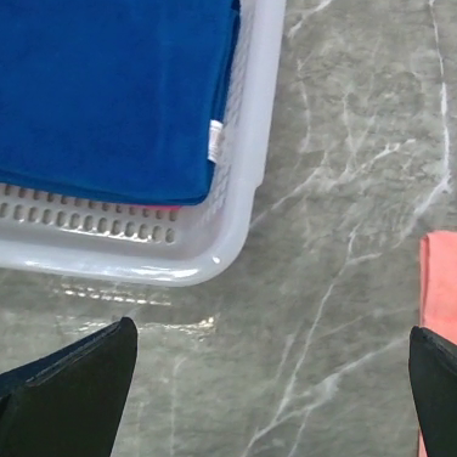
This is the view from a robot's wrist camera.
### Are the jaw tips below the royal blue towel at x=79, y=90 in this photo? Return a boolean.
true

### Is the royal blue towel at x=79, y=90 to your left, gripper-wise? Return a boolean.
true

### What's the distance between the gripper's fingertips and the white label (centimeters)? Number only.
18.7

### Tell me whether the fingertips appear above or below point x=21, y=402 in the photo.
above

